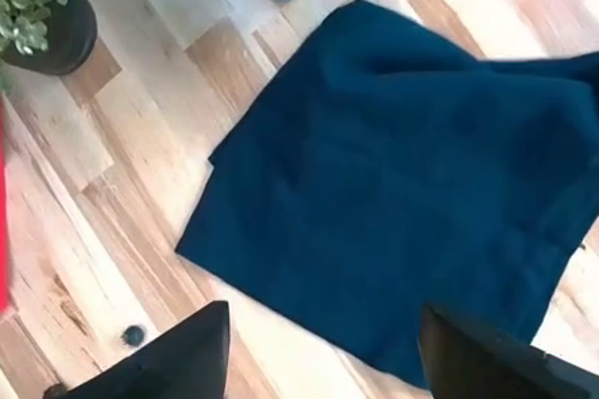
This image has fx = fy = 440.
Hey, can you tell whether the gripper is left or right of the navy cloth at column 421, row 163 in this picture?
Answer: left
Would 10 cm of travel straight ahead put the fingertips further forward than the navy cloth at column 421, row 163?
Answer: nope
